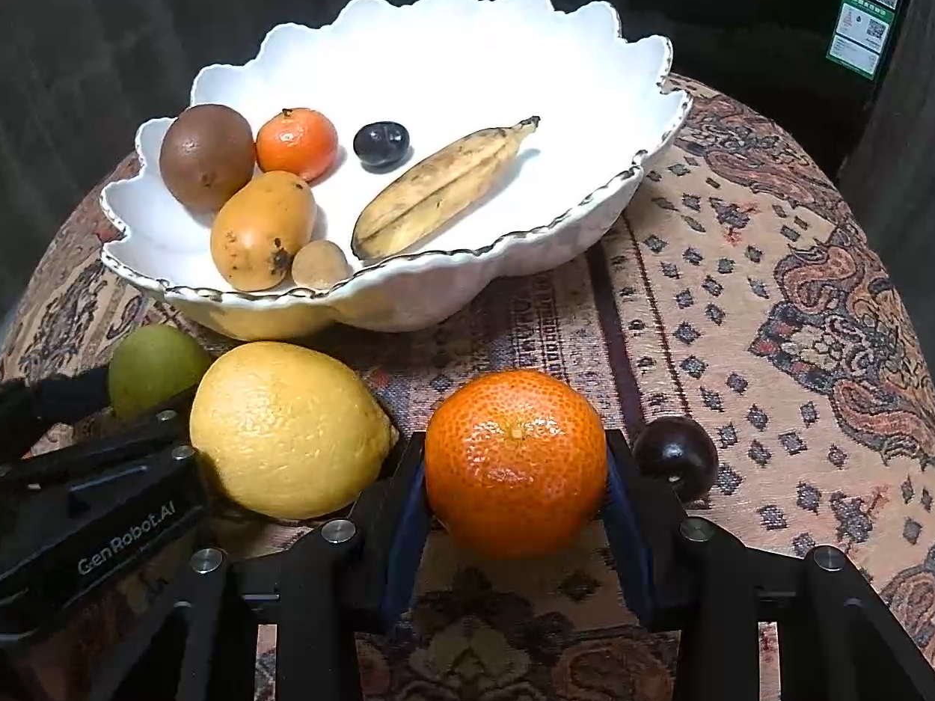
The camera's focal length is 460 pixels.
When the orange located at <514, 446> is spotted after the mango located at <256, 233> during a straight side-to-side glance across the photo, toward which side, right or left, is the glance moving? right
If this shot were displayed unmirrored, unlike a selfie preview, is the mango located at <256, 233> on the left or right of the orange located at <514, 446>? left
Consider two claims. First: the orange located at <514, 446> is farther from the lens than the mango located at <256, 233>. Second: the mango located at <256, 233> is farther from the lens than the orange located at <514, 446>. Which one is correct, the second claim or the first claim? the second claim
